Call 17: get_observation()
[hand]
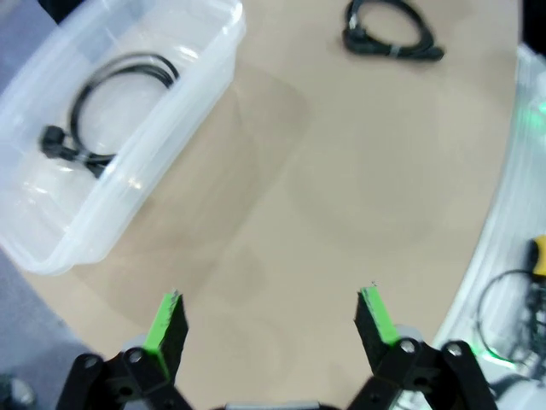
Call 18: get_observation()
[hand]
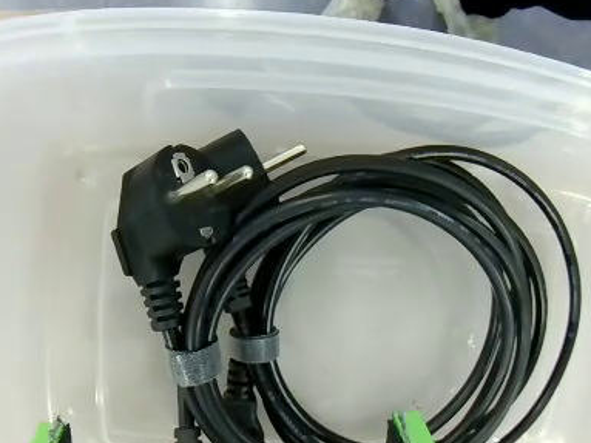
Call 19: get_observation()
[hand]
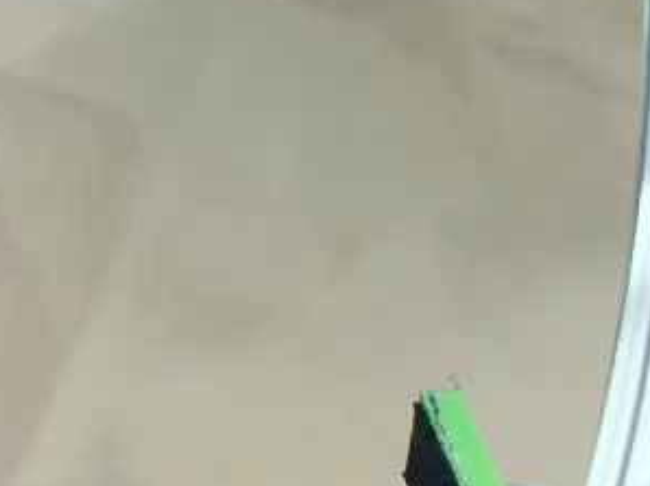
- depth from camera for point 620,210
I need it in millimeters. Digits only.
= 439
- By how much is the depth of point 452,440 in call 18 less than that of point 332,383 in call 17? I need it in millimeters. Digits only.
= 64
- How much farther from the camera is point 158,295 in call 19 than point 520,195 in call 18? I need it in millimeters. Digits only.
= 125
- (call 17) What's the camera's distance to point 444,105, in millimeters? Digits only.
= 378
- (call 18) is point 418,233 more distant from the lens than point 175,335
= Yes
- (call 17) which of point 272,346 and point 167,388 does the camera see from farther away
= point 272,346
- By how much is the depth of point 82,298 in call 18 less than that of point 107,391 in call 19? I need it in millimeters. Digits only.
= 132
